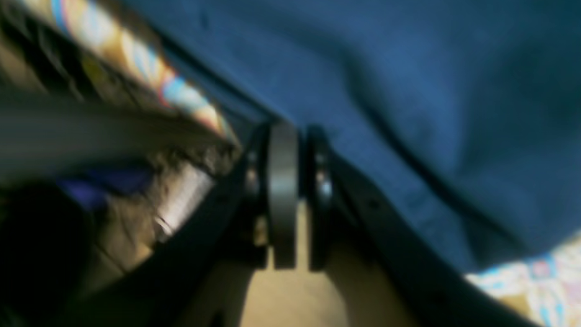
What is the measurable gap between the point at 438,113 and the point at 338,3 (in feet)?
0.196

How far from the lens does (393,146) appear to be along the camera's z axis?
0.463ft

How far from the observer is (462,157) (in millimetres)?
140

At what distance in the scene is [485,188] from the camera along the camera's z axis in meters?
0.139

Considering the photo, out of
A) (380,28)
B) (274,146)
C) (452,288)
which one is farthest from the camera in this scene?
(380,28)

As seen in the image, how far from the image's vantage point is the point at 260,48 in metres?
0.142

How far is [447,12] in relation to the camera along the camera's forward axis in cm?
13.8

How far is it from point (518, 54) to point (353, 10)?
0.071m

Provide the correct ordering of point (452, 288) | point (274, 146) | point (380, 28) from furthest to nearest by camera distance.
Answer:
point (380, 28) > point (274, 146) > point (452, 288)

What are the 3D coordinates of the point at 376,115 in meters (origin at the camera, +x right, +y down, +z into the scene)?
(0.035, -0.020, 0.139)

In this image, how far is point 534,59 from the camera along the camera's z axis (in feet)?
0.456

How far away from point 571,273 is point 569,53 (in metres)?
0.109

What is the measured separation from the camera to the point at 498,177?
0.459ft

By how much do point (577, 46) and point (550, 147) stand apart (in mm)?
42

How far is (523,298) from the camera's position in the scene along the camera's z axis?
6.73 inches

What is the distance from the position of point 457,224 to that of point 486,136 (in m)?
0.039

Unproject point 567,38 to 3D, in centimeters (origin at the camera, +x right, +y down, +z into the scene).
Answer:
(11.2, -5.1, 13.6)

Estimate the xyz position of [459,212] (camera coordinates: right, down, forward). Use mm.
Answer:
(72, 21, 145)

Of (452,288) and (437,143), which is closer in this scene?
(452,288)

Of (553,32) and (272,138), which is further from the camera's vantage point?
(553,32)

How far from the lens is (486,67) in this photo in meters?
0.141

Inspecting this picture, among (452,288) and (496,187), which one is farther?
(496,187)
